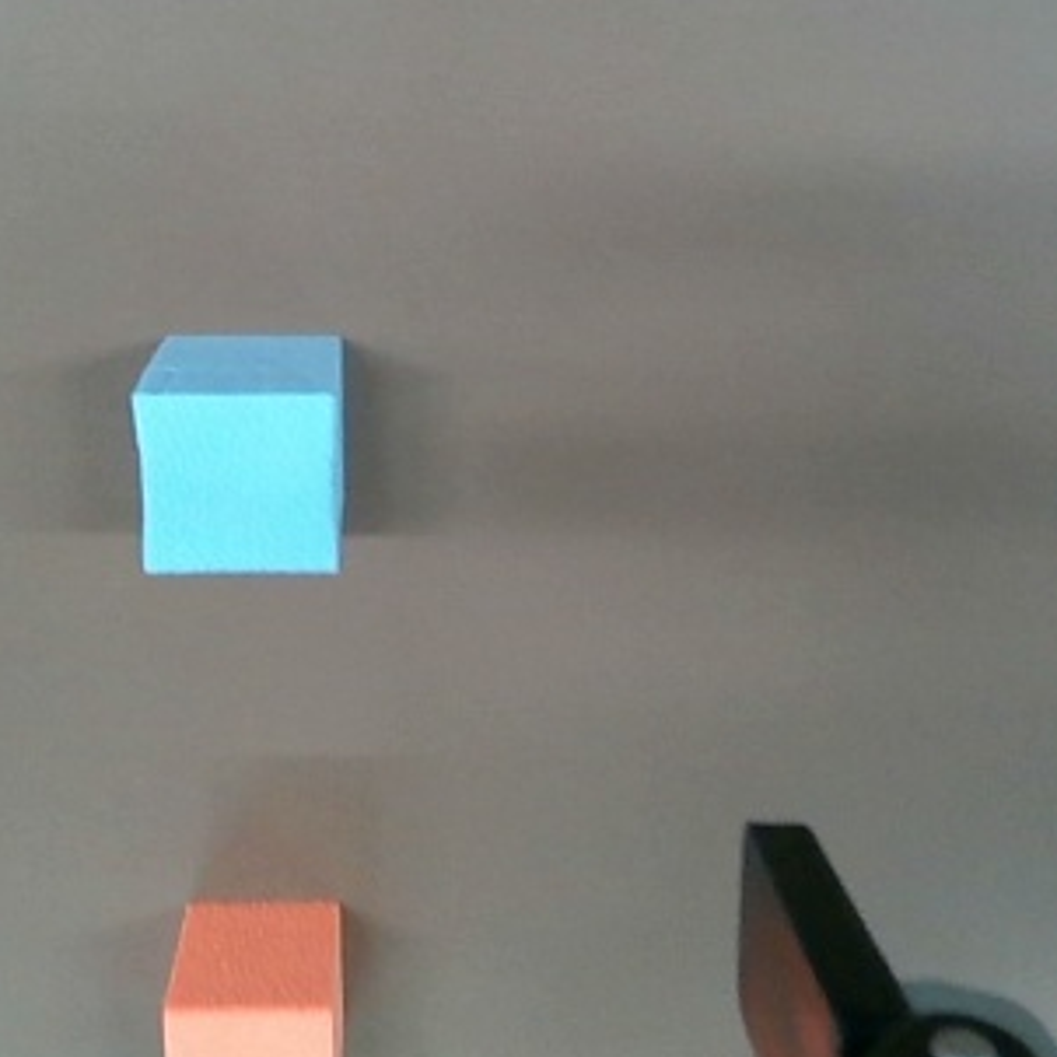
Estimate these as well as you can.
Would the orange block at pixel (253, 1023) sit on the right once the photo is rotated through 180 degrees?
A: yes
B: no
A
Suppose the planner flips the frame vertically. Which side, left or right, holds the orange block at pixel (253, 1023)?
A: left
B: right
A
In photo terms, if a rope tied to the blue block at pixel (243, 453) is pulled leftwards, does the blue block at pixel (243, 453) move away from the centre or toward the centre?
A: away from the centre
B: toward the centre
A
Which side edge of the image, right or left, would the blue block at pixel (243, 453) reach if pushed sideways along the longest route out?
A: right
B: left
A
